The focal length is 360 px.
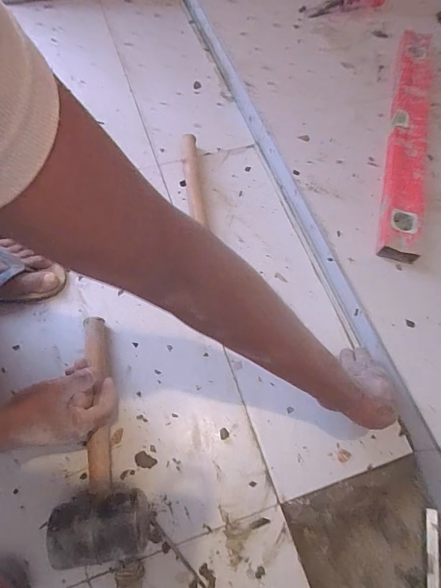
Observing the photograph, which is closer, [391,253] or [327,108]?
[391,253]

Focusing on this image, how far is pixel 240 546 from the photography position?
0.422 m

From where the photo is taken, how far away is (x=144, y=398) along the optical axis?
497 millimetres

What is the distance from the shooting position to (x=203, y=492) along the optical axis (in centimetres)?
44.7

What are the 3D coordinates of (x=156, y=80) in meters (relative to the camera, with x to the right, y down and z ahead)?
(-0.143, -0.475, 0.822)

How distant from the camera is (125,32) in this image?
88.6 centimetres

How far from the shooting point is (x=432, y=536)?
1.454ft

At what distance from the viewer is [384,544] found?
1.453 ft

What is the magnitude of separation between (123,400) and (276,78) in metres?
0.670

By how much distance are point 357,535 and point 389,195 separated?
0.502 metres

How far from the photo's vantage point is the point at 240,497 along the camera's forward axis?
0.446m

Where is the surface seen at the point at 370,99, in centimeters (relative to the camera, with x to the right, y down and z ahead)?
(29.3, -37.8, 72.6)

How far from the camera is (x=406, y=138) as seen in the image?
650mm

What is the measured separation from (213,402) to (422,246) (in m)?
0.389

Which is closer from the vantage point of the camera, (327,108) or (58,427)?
(58,427)

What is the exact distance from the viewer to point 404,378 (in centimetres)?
47.0

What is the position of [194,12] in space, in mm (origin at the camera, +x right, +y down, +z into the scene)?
(-62, -656, 869)

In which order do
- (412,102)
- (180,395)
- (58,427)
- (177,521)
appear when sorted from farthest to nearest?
(412,102) → (180,395) → (177,521) → (58,427)

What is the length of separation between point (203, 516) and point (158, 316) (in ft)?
0.918

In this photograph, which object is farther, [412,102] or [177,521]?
[412,102]

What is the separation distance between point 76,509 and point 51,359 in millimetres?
214

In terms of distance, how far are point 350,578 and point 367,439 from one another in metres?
0.168

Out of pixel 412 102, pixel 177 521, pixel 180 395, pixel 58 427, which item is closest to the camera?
pixel 58 427
